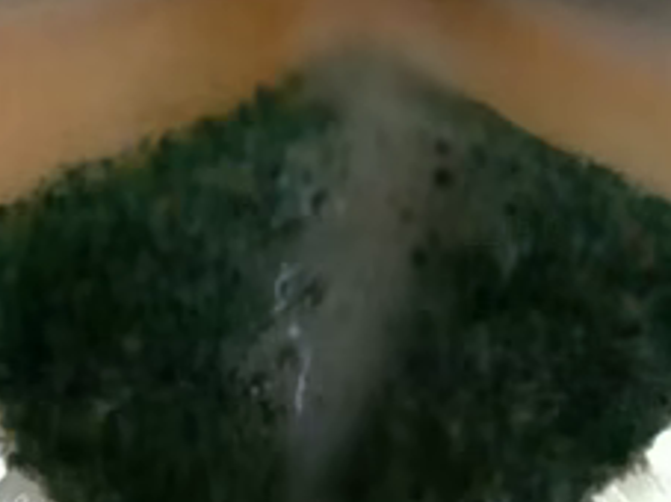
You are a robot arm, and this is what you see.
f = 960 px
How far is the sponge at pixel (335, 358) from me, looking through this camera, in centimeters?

6.7 cm

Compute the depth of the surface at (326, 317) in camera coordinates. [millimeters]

66 mm

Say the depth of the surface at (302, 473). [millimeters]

67 mm

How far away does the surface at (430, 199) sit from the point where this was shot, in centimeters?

6.7 cm

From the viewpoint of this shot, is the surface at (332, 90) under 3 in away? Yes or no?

yes

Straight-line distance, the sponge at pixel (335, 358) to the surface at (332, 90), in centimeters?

1.8 cm

